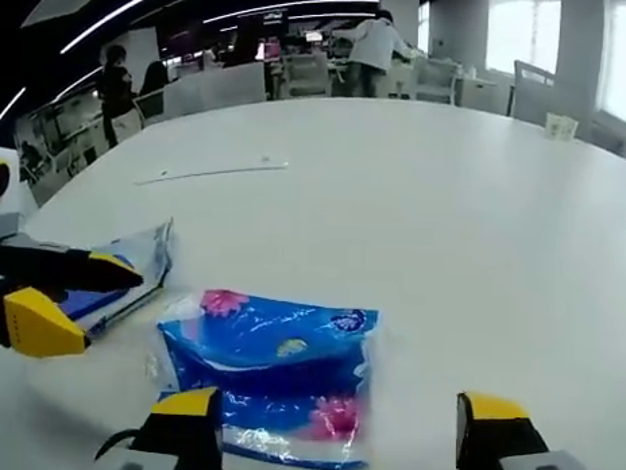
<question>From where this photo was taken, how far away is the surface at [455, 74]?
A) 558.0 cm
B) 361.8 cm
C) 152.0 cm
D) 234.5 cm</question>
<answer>D)</answer>
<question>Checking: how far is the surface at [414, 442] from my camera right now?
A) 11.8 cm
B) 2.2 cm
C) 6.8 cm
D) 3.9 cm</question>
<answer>A)</answer>
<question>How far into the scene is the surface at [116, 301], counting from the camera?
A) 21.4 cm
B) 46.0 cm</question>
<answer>A)</answer>
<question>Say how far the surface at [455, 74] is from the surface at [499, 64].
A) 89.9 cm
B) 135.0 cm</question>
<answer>A)</answer>
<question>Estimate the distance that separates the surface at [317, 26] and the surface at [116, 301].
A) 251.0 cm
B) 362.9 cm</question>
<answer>B)</answer>
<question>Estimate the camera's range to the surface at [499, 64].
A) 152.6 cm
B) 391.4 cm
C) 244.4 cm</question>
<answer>C)</answer>
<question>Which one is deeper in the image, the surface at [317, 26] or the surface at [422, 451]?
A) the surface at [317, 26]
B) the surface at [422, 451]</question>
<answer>A)</answer>
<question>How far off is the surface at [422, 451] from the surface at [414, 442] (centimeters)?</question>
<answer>0.8 cm</answer>
